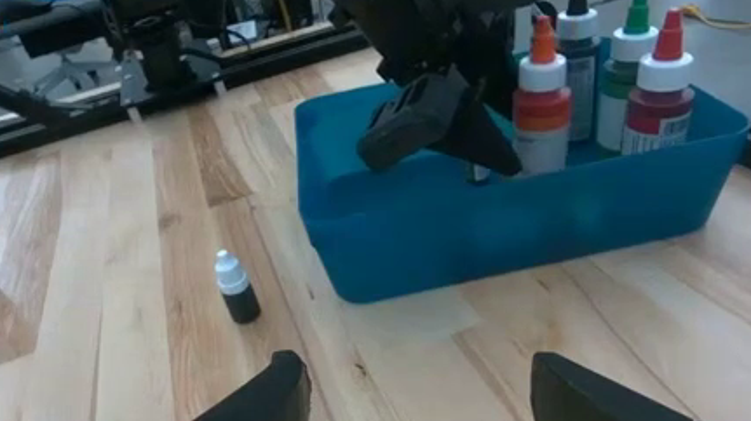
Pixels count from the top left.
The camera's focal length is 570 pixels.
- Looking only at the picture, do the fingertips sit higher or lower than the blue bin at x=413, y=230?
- lower
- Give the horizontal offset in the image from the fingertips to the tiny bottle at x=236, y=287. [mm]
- 89 millimetres left
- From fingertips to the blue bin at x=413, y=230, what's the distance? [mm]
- 206 millimetres
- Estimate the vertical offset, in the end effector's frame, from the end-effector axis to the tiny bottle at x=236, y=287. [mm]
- 69 millimetres down
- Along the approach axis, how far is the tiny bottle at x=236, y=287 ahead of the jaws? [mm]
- 217 millimetres
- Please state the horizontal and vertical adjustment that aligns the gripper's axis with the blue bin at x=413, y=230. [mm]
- 15 millimetres right; 30 millimetres down
